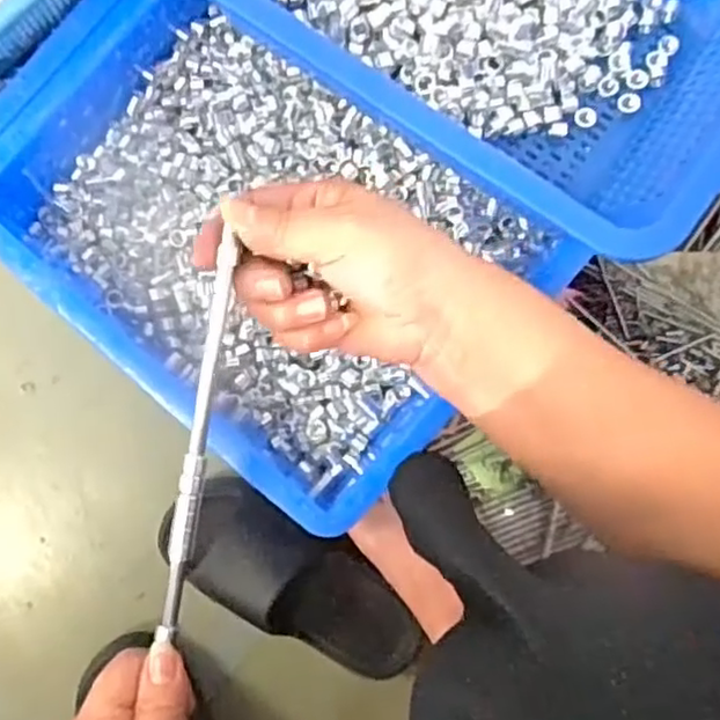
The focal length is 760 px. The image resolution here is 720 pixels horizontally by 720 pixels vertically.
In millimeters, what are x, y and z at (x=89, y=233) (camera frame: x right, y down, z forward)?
(-186, -86, 494)

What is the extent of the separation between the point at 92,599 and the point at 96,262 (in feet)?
1.25

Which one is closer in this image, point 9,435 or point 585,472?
point 585,472

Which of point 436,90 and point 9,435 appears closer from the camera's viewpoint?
point 436,90

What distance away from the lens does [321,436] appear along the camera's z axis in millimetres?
472

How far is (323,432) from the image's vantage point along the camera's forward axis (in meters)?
0.47

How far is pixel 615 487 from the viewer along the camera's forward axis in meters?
0.35

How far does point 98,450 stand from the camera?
28.43 inches

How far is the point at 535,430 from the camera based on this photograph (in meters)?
0.35

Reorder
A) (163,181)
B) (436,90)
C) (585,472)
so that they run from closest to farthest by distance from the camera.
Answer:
(585,472), (436,90), (163,181)

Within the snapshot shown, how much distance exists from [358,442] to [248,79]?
0.25m

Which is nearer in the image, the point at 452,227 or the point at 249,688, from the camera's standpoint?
the point at 452,227

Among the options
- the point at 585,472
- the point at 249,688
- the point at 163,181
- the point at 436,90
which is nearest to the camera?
the point at 585,472

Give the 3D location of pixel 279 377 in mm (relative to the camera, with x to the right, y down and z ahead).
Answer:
(-55, 12, 490)

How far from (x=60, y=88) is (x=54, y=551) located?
0.46 metres

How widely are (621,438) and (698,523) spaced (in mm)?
46

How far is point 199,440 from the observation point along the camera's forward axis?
1.157 feet

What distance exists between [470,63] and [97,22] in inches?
8.85

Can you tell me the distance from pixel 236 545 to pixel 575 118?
41.6 cm

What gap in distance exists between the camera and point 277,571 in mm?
620

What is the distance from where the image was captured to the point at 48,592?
0.71m

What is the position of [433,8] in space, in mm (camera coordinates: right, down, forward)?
(39, -200, 437)

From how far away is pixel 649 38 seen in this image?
1.573 feet
